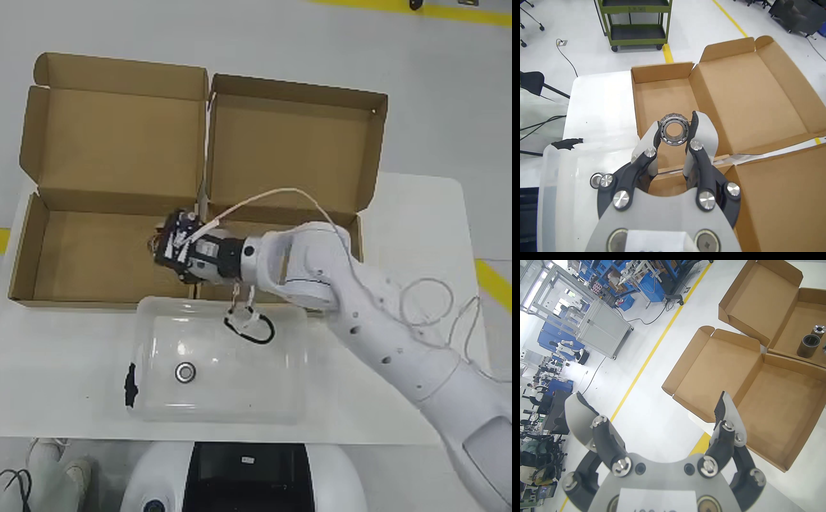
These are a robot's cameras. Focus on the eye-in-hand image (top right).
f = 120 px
How far away does the spot at pixel [646, 154] sit from the point where this was shot in mm?
Answer:
84
closer one? the silvery bearing at [674, 141] / the spot at pixel [747, 27]
Answer:
silvery bearing at [674, 141]
Is the spot at pixel [564, 219] less than 180 millimetres from the camera? (Y/N)
Answer:
N
